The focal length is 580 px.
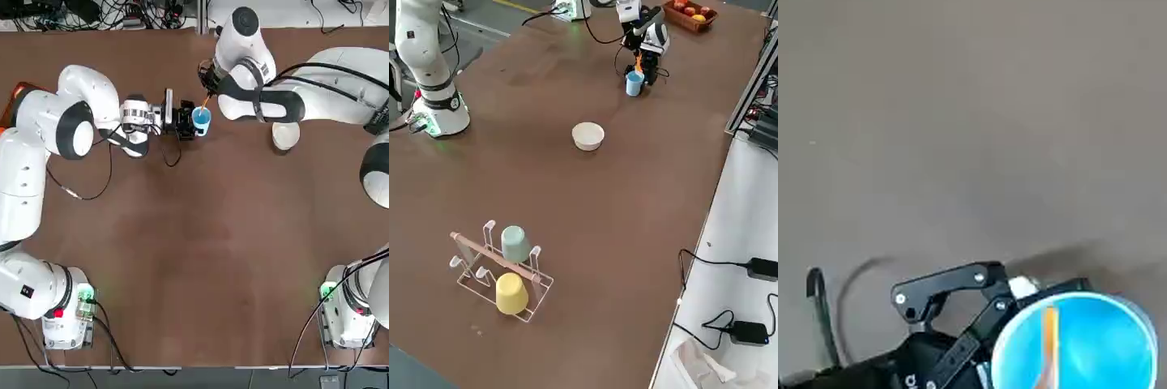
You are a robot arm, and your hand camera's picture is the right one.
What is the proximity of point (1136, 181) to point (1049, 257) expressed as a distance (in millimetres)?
74

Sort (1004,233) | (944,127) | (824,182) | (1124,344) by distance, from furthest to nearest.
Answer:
(824,182)
(944,127)
(1004,233)
(1124,344)

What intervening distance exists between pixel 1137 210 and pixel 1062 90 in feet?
0.30

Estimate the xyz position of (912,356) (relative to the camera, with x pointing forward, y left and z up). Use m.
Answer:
(0.326, 0.032, -0.089)

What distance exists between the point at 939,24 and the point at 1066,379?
259mm

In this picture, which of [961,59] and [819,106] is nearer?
[961,59]

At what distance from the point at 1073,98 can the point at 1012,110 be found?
1.64 inches

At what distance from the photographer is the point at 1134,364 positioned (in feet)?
0.84

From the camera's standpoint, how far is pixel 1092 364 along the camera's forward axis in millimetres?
270

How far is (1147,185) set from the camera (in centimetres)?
34.0

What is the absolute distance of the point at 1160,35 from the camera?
342 millimetres

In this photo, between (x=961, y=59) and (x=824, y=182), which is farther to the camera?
(x=824, y=182)

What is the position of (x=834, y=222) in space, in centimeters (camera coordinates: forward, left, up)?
(44.6, 9.8, -2.1)

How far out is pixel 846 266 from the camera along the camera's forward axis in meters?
0.44

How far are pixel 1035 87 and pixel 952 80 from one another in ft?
0.20

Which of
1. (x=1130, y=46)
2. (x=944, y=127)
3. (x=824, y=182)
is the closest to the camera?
(x=1130, y=46)

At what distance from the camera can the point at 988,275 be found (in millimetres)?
313

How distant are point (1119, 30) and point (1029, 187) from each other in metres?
0.11

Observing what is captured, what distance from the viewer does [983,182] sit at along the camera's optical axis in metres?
0.39

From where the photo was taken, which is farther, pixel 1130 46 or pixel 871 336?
pixel 871 336

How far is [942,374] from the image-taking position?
309 mm

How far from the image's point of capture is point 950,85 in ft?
1.34

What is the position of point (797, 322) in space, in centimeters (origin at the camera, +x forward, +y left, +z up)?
(45.6, 12.7, -9.5)
